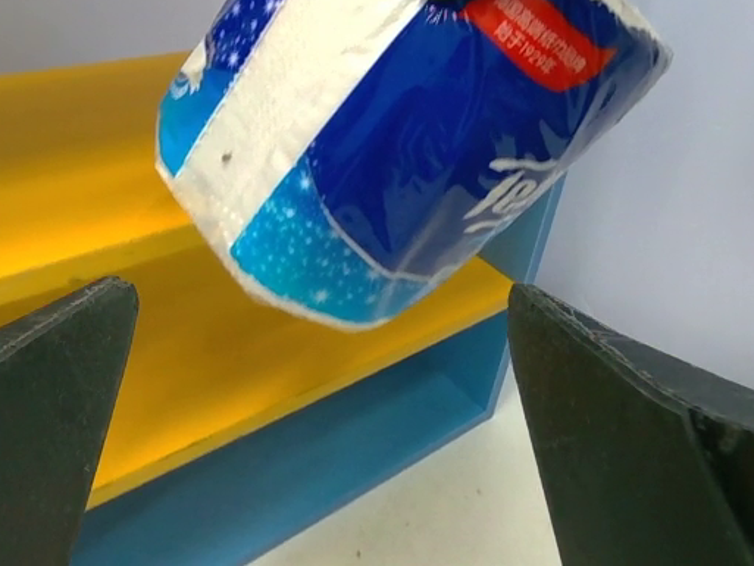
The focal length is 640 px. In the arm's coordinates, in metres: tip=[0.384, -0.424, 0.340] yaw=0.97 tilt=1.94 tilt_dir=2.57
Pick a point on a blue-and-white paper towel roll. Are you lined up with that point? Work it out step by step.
Blue-and-white paper towel roll: pixel (382, 113)
Spot straight below the gripper: (303, 446)
Offset right in the image ≈ 0.011 m
Offset up in the image ≈ 0.014 m
Image right, in the arm's axes = (cos(yaw), sin(yaw)) = (cos(0.97), sin(0.97)) = (0.565, 0.825)
Image up, in the arm's axes = (-sin(yaw), cos(yaw)) = (-0.825, 0.565)
Move = offset right * image right + offset up * image up = 0.011 * (0.565, 0.825) + 0.014 * (-0.825, 0.565) = (-0.005, 0.017) m
New position = tip + move = (0.384, -0.424) + (-0.005, 0.017) = (0.379, -0.407) m
Length of the move = sqrt((-0.005)^2 + 0.017^2) = 0.018 m
Lined up (within 0.02 m)? 0.018 < 0.02, so yes
